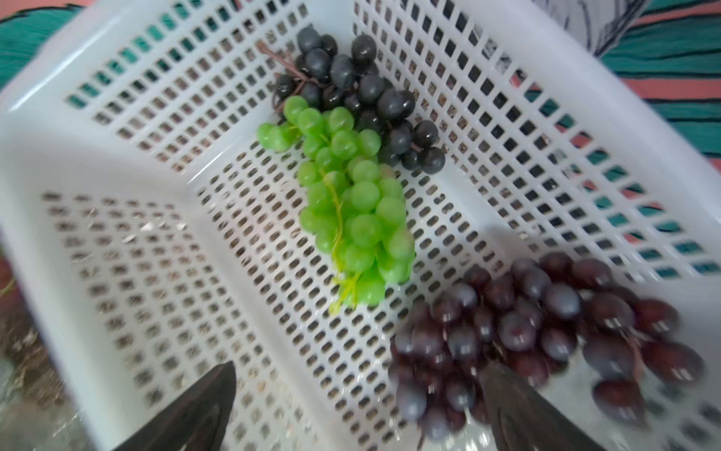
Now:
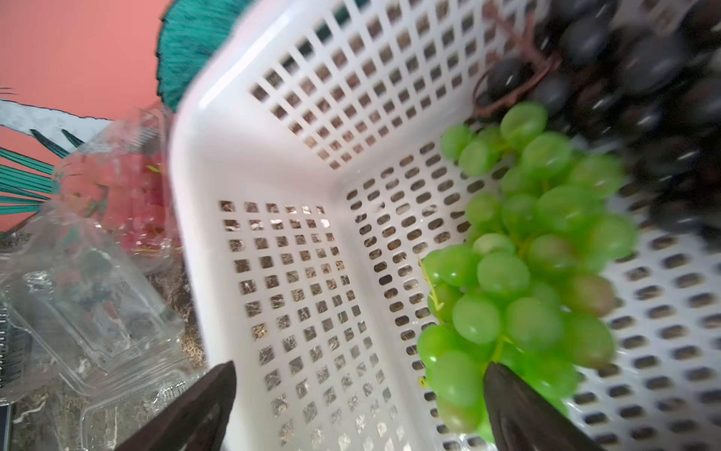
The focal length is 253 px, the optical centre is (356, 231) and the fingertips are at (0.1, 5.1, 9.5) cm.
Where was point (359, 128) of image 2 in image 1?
[190, 133]
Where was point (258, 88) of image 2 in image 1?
[74, 99]
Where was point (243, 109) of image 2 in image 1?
[61, 116]
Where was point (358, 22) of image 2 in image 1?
[158, 49]
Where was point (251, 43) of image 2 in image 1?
[60, 61]
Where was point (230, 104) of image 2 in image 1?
[45, 111]
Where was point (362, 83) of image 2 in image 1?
[180, 95]
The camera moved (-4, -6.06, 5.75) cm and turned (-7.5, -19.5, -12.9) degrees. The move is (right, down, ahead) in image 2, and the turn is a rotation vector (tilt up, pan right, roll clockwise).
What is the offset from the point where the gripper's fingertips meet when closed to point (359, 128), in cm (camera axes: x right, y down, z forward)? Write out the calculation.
Same point in image 1: (190, 133)
Lens distortion: small
With the camera's turn undone = (190, 133) rotated by (7.5, 19.5, 12.9) degrees = (313, 85)
Shift in x = 313 - 359 = -46 px
Pixels from centre = 313 - 356 = -43 px
Depth = (focal length × move right - pixels from centre × move ahead) / shift = (253 × (-4) - (-43) × 5.75) / (-46) = (-1012 - (-247.25)) / (-46) = -764.75 / (-46) = 16.6 cm
Right of the camera ≈ 0.2 cm
Down from the camera ≈ -6.3 cm
Offset = (right, down, depth) - fingertips = (0.2, -6.3, 16.6) - (0.1, 5.1, 9.5) = (0.1, -11.4, 7.1) cm
Would closing now pinch that exact spot? no
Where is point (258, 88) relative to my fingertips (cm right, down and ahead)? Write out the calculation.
Same point in image 1: (74, 99)
Lens distortion: small
With the camera's turn undone = (74, 99) rotated by (7.5, 19.5, 12.9) degrees = (235, 49)
Shift in y = 49 - 88 = -39 px
Pixels from centre = 49 - 231 = -182 px
Depth = (focal length × move down - pixels from centre × move ahead) / shift = (253 × (-6.06) - (-182) × 5.75) / (-39) = (-1533.18 - (-1046.5)) / (-39) = -486.68 / (-39) = 12.5 cm
Right of the camera ≈ -4.9 cm
Down from the camera ≈ -6.6 cm
Offset = (right, down, depth) - fingertips = (-4.9, -6.6, 12.5) - (0.1, 5.1, 9.5) = (-5.0, -11.7, 3.0) cm
Would closing now pinch that exact spot? no
